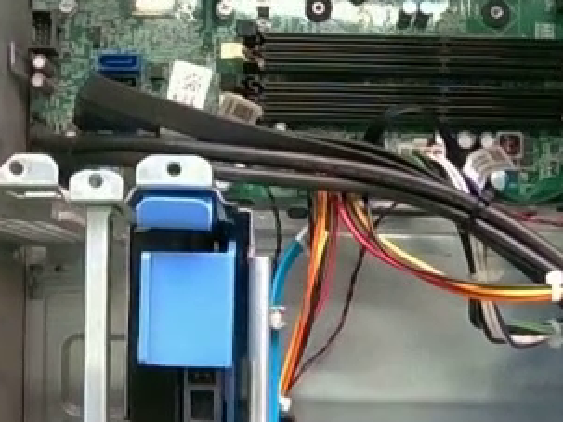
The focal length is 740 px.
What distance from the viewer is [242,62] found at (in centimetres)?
30.6

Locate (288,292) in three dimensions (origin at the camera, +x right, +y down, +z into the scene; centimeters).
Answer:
(0.3, 3.6, 32.5)

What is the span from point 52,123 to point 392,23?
0.489ft

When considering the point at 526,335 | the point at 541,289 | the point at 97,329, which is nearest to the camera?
the point at 97,329

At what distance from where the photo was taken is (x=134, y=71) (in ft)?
1.022

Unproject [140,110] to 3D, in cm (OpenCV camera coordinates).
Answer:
(-4.7, -3.3, 24.7)

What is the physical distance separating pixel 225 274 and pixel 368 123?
159 mm

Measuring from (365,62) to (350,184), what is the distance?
3.33 inches

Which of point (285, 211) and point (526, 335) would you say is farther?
point (285, 211)

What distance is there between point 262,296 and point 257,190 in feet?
0.457

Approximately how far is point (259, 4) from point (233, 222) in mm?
169

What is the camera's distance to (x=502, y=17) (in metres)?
0.325

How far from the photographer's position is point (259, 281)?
177 mm

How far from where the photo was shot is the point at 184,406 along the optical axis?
6.61 inches

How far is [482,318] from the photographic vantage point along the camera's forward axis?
26.8 cm

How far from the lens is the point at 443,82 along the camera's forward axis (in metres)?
0.319

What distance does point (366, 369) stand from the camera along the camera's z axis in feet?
1.054

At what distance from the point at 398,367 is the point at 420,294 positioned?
34 millimetres

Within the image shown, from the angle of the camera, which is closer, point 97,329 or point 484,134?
point 97,329

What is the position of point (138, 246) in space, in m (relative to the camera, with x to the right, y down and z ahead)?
(-0.033, 0.008, 0.171)

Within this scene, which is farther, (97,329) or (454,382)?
(454,382)

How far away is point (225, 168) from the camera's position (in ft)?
0.794

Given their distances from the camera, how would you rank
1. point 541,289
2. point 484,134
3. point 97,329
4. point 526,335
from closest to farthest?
point 97,329, point 541,289, point 526,335, point 484,134
